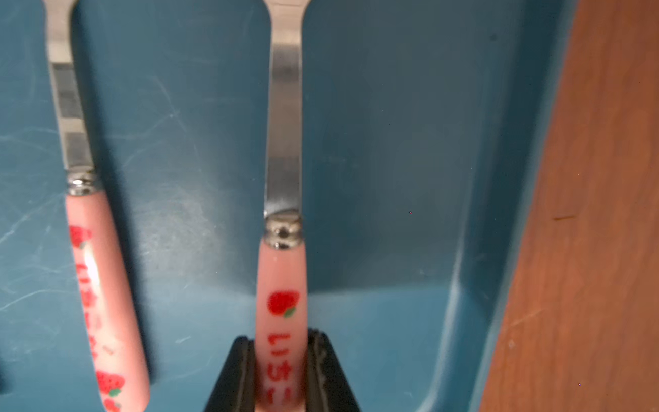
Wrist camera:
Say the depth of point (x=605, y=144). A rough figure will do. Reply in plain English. Roughly 4 inches from the viewpoint.
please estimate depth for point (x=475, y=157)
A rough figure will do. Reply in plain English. Approximately 4 inches.
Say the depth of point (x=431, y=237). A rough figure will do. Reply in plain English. Looks like 4 inches.
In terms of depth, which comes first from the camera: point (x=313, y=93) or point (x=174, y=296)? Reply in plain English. Point (x=313, y=93) is closest.
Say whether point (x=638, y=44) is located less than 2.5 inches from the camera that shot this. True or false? false
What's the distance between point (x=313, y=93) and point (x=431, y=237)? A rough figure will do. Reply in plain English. That's roughly 2 inches.
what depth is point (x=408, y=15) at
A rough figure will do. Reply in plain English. Around 3 inches.
